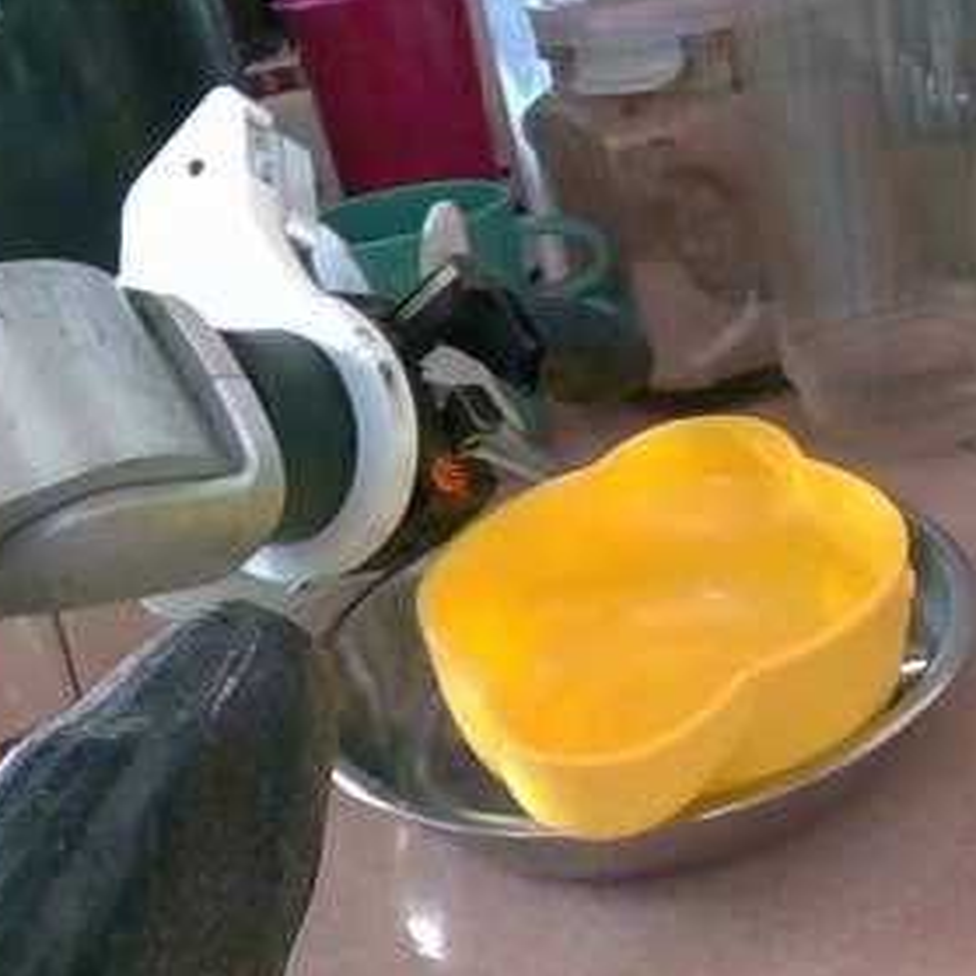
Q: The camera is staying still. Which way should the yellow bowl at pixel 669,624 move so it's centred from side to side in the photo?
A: Left.
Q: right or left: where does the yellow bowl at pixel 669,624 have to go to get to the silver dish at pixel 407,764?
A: Left.
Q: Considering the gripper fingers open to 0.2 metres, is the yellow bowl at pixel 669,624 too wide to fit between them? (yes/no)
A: No.
